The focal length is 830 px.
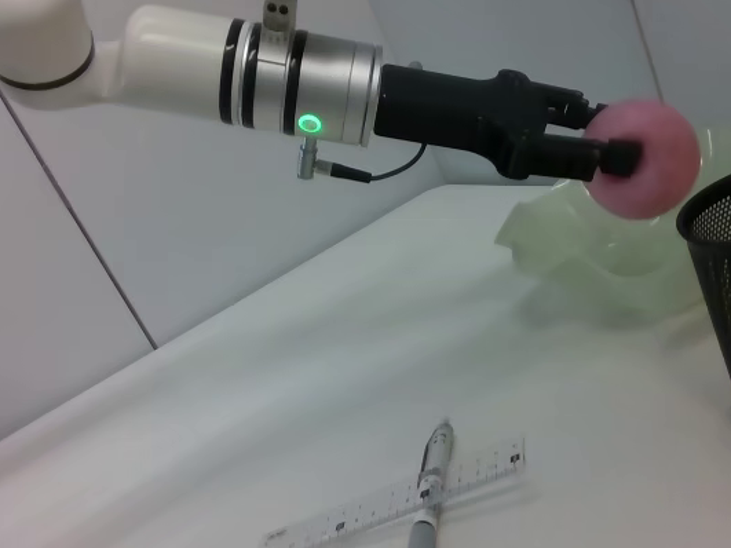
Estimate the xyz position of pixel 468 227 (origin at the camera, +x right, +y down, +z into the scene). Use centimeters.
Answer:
(10.1, -4.5, 81.4)

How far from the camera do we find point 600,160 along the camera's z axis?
1.403ft

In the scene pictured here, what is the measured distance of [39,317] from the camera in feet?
2.72

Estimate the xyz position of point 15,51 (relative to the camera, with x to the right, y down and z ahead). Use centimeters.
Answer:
(-16.5, -10.5, 40.5)

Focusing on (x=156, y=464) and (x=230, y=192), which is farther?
(x=230, y=192)

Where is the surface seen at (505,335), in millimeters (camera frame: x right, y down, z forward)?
(95, 42, 562)

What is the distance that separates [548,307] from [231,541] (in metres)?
0.26

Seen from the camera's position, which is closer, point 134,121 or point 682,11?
point 682,11

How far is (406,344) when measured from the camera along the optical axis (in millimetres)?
618

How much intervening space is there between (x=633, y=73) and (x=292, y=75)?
0.34 meters

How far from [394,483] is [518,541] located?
0.10 metres

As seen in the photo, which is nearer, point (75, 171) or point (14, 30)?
point (14, 30)

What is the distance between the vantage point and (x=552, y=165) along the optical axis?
426mm

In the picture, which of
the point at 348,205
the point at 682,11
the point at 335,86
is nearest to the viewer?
the point at 335,86

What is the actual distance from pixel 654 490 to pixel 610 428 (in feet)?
0.19

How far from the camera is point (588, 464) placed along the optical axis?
15.63 inches

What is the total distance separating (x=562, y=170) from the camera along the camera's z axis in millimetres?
431

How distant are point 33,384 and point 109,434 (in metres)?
0.17

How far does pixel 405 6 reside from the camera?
2.893 ft

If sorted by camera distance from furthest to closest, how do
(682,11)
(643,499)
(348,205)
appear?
(348,205) > (682,11) > (643,499)

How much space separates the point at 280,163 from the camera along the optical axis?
91.9 cm

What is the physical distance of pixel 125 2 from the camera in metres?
0.82

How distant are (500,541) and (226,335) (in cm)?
49.5
